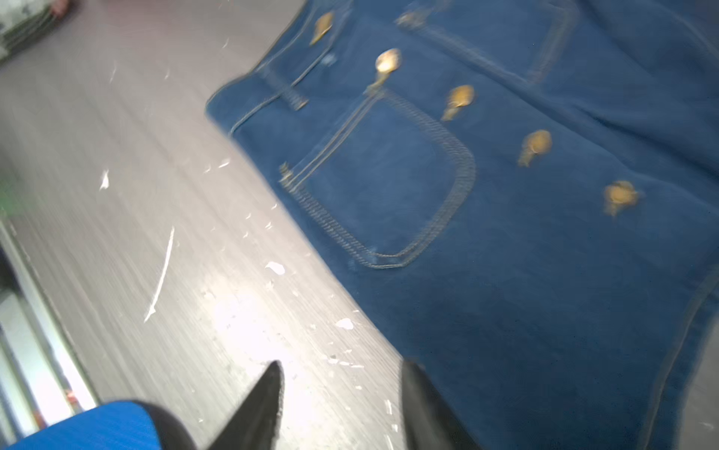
For point 154,66 versus point 510,136, closer to the camera is point 510,136.
Straight-line distance, point 254,245 to point 548,26: 342 mm.
The distance between the lens and point 254,245 is 229 mm.
The camera sees point 292,364 at a depth of 205 mm.
